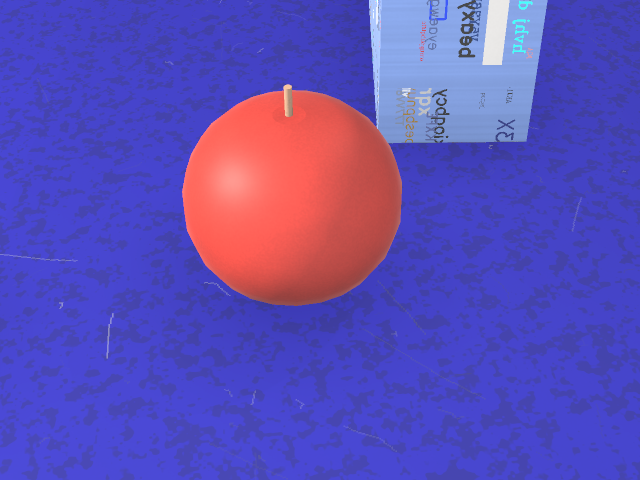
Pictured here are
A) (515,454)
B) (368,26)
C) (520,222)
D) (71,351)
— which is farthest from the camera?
(368,26)

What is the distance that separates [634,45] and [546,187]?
0.391 ft

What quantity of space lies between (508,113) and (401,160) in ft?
0.153

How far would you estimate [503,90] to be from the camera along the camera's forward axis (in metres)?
0.390

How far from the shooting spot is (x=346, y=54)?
46.1cm

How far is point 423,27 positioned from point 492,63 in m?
0.032

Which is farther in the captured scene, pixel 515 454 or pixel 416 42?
pixel 416 42

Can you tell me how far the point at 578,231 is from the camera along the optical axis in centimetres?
36.6

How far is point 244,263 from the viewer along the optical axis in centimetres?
30.5

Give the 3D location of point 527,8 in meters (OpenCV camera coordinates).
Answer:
(0.077, -0.085, 0.366)

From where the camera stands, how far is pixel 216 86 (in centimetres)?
44.2

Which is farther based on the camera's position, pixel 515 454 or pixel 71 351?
pixel 71 351

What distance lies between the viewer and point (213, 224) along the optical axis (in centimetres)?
30.5

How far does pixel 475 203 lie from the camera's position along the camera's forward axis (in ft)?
1.244

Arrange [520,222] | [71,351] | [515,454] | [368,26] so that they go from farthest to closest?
1. [368,26]
2. [520,222]
3. [71,351]
4. [515,454]

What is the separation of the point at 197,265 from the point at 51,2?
0.708 ft

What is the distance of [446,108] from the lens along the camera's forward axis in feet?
1.299

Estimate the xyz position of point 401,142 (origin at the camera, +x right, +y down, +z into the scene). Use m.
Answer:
(0.033, -0.040, 0.407)

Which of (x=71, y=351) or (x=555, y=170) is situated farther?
(x=555, y=170)

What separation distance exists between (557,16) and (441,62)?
12.9 cm

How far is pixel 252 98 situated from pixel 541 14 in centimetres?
11.9

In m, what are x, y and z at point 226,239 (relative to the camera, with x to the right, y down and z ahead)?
(-0.029, 0.000, 0.304)

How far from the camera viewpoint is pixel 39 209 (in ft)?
1.250
